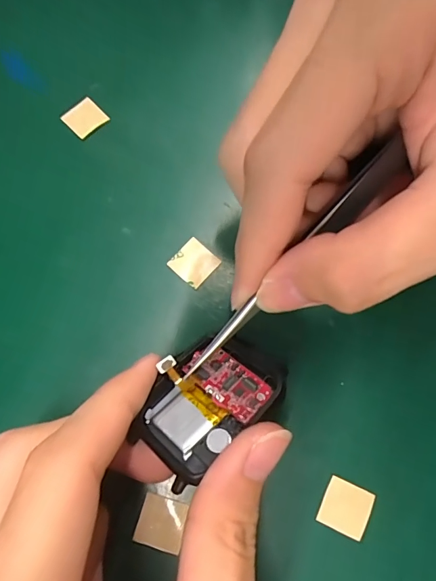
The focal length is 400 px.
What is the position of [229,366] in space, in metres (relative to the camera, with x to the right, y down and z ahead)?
(0.004, 0.026, 0.136)

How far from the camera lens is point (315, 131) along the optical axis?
9.6cm

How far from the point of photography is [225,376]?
13.4 cm

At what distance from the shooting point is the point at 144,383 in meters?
0.126

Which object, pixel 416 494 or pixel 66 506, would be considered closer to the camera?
pixel 66 506

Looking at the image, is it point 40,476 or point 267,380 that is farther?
point 267,380

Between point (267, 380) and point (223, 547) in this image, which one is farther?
point (267, 380)

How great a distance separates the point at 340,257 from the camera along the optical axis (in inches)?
4.06

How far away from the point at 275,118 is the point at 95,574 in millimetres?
136

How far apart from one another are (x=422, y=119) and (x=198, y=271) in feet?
0.285

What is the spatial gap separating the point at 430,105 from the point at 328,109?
1.05 inches

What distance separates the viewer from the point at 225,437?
0.388ft

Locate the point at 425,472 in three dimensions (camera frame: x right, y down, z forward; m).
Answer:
(0.071, 0.062, 0.138)

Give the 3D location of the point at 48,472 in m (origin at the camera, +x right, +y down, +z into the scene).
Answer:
(-0.039, 0.042, 0.094)

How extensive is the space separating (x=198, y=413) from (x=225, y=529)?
3.5 cm

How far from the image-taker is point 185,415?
0.418 ft

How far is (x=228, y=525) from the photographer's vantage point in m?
0.101

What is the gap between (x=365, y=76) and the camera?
9.0cm

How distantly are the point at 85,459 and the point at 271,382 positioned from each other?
0.197 ft

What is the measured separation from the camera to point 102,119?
0.564 ft
